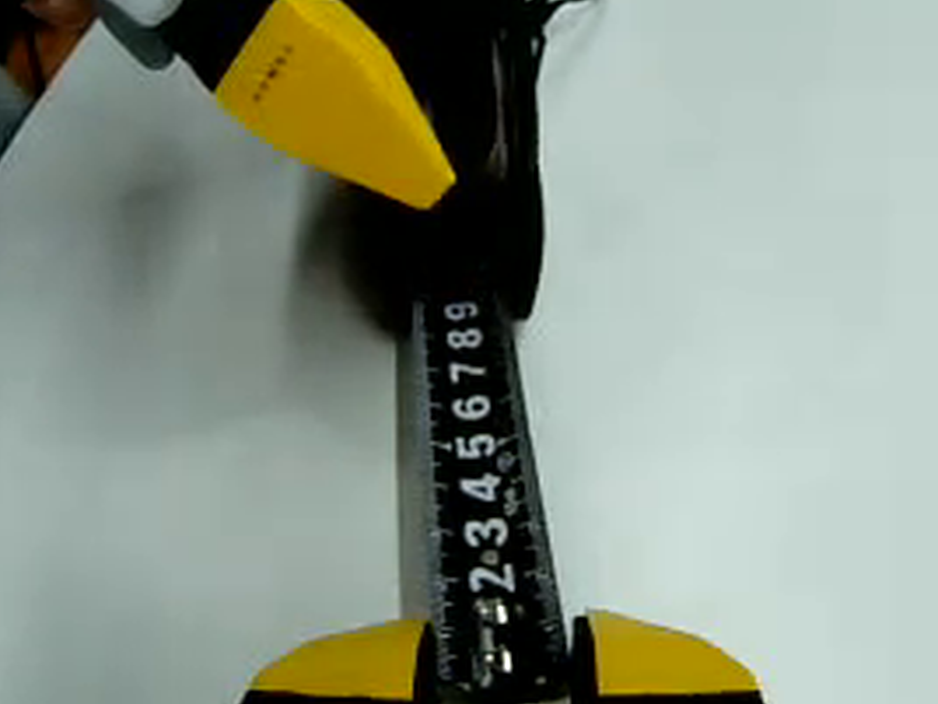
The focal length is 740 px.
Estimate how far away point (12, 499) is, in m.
0.16
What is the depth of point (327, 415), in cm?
17.9
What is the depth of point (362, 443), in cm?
17.3
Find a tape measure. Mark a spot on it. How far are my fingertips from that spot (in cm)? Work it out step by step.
Where the fingertips would meet: at (529, 585), depth ≈ 12.5 cm
Tape measure: at (470, 460), depth ≈ 14.3 cm
Ahead = object depth - fingertip depth = 14.3 - 12.5 = 1.8 cm
Right of the fingertips ≈ -1.1 cm
Down from the fingertips ≈ -1.9 cm
Distance = √(ahead² + right² + down²) = √(1.8² + (-1.1)² + (-1.9)²) = 2.8 cm
